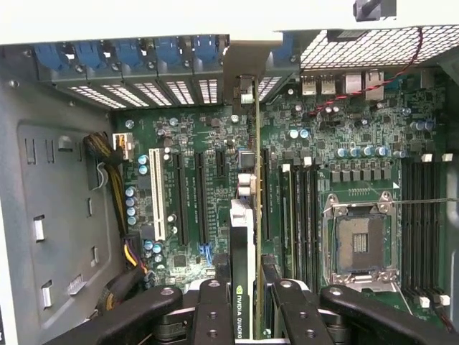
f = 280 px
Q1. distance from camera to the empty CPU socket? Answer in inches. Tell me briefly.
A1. Close to 11.3 inches.

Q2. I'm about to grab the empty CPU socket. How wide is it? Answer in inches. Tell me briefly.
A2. The empty CPU socket: about 1.9 inches.

